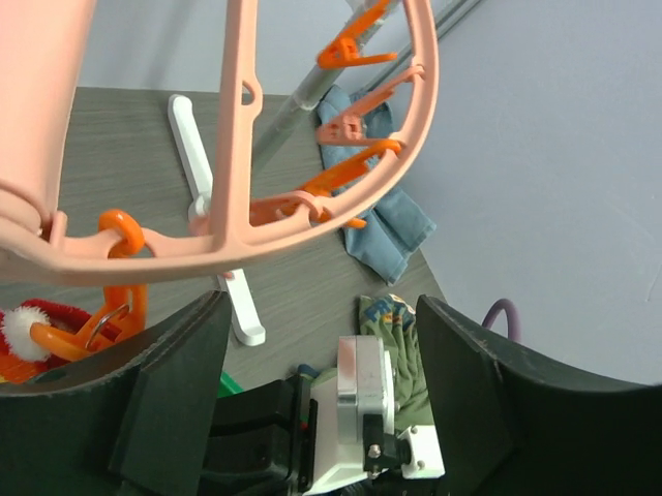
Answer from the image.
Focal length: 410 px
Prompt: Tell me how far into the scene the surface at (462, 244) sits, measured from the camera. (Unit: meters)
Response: 0.830 meters or so.

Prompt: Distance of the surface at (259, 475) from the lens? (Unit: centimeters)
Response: Maybe 18.7 centimeters.

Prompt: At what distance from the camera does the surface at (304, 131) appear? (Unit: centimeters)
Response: 76.5 centimeters or so.

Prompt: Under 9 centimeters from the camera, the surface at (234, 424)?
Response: no

